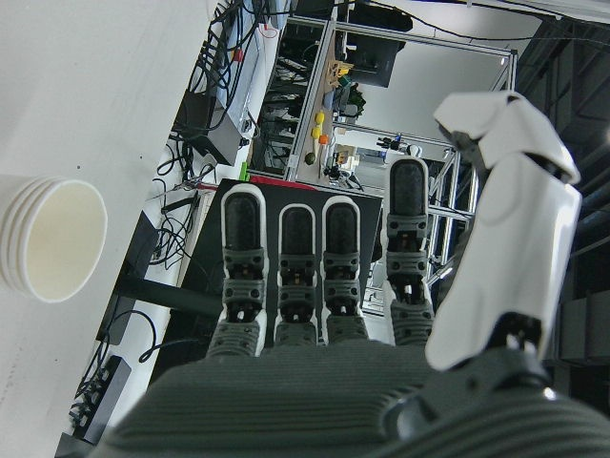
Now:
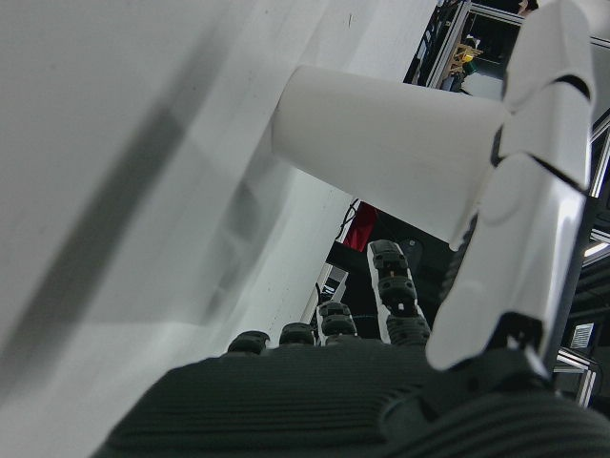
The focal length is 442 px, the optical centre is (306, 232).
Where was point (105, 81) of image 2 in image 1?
out of view
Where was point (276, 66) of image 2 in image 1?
out of view
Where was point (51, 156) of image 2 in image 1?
out of view
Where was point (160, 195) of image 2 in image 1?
out of view
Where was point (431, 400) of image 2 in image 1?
on the gripper
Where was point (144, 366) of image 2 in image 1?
out of view
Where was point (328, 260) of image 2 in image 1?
[131, 296]
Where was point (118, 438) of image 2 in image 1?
on the gripper
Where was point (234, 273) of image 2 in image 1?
out of view
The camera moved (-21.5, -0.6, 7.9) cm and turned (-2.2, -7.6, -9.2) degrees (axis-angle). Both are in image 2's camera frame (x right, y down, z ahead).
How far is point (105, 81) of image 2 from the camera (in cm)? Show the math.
Match in image 1: out of view, so can't triangulate
Estimated depth ≈ 11.1 cm
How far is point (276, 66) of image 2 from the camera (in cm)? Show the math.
Match in image 1: out of view, so can't triangulate
Estimated depth ≈ 20.3 cm
